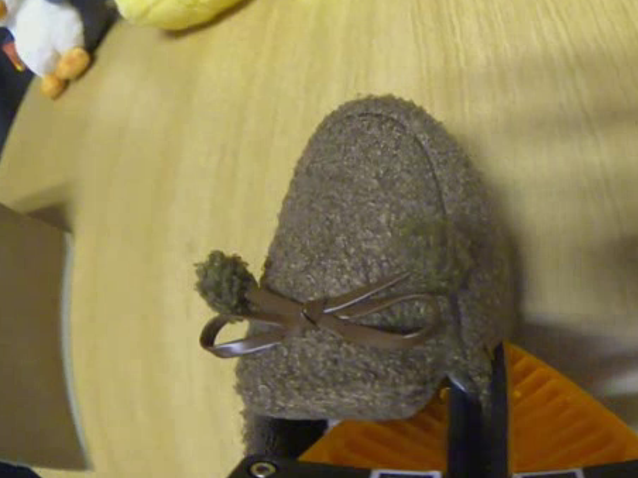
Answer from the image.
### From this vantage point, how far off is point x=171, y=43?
0.408 metres.

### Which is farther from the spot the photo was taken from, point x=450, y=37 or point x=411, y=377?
Point x=450, y=37.

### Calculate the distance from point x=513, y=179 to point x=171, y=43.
0.371 metres.

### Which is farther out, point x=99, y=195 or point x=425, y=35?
Point x=99, y=195.

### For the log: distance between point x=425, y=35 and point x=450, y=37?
0.017 metres.

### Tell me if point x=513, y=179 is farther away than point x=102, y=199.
No.

